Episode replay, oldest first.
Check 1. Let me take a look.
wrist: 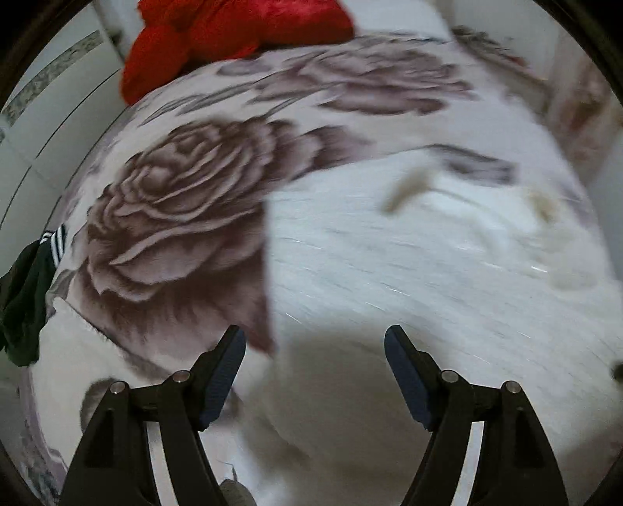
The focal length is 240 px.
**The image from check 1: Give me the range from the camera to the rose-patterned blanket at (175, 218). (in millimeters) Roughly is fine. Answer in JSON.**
{"estimate_mm": 269}

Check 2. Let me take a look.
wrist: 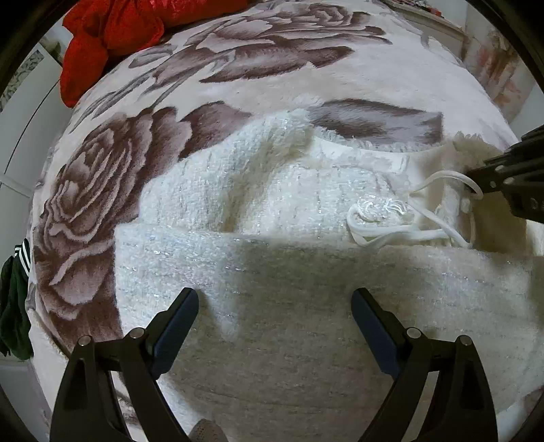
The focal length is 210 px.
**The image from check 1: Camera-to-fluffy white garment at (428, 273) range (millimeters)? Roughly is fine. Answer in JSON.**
{"estimate_mm": 201}

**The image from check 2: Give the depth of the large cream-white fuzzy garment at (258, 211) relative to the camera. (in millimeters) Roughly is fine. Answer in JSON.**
{"estimate_mm": 157}

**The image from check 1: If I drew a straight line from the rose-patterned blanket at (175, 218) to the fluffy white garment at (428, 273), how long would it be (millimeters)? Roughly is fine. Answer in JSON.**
{"estimate_mm": 295}

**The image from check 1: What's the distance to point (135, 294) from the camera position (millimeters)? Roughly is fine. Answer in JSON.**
{"estimate_mm": 232}

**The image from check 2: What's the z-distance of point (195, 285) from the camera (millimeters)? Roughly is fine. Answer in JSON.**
{"estimate_mm": 133}

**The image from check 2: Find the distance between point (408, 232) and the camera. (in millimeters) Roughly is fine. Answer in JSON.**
{"estimate_mm": 127}

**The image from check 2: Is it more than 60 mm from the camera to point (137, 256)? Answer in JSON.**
{"estimate": true}

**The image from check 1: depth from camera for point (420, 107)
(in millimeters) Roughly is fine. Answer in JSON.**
{"estimate_mm": 301}

